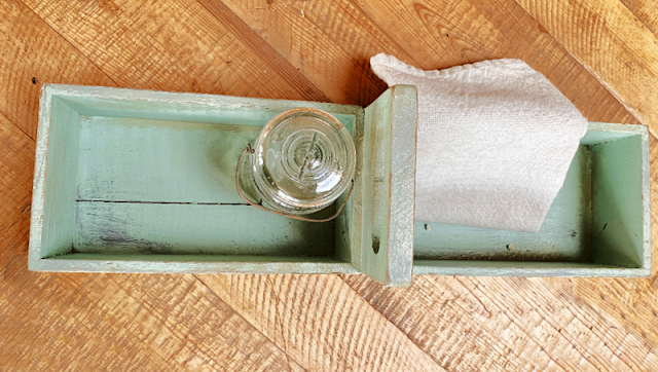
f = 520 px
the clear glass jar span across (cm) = 8.5
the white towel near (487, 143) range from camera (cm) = 47.1
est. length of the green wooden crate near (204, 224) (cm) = 53.3
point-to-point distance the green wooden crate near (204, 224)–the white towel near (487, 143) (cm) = 26.4
